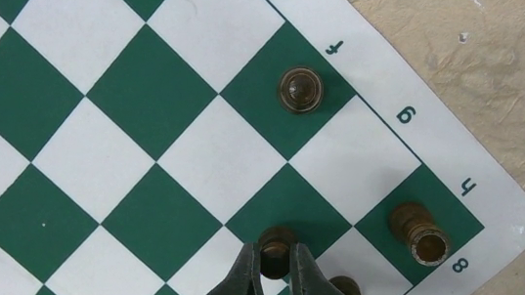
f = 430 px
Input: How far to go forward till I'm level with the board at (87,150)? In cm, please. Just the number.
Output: 4.2
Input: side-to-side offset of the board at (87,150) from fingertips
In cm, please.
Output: left by 7.6
